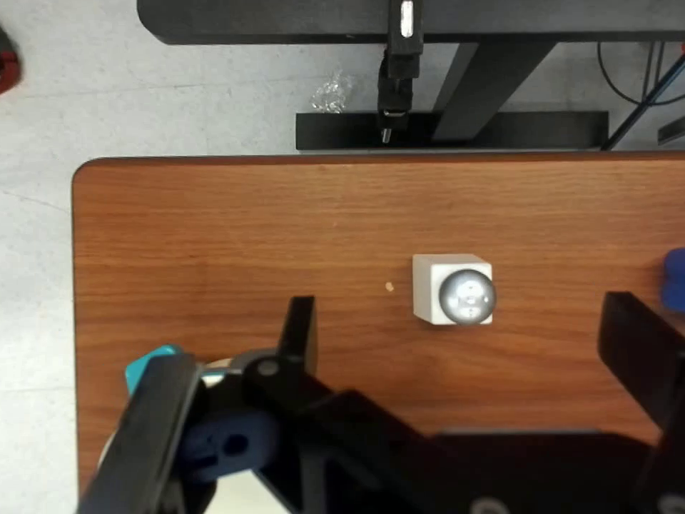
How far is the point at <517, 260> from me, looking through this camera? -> I'd estimate 30.5 cm.
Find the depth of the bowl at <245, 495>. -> Its depth is about 24.6 cm.
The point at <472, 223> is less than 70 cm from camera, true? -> yes
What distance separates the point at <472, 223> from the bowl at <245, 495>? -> Roughly 18.9 cm in a straight line.
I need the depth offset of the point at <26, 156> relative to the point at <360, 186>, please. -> 83.3 cm farther.
